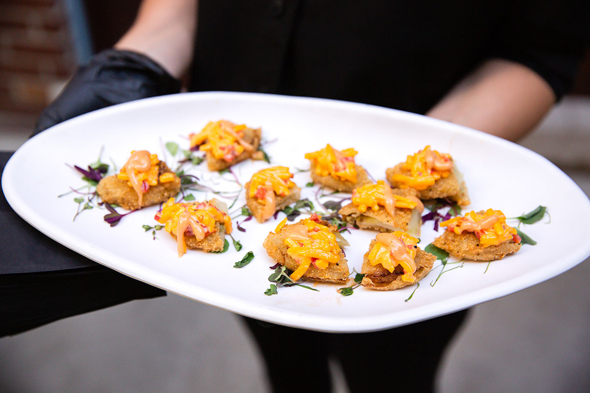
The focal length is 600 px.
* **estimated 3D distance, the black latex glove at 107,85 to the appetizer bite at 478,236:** 31.6 cm
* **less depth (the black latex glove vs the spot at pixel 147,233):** the spot at pixel 147,233
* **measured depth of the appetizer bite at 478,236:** 37.7 cm
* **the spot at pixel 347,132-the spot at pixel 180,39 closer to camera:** the spot at pixel 347,132
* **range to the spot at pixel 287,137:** 49.5 cm
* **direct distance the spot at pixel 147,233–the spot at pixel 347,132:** 18.1 cm
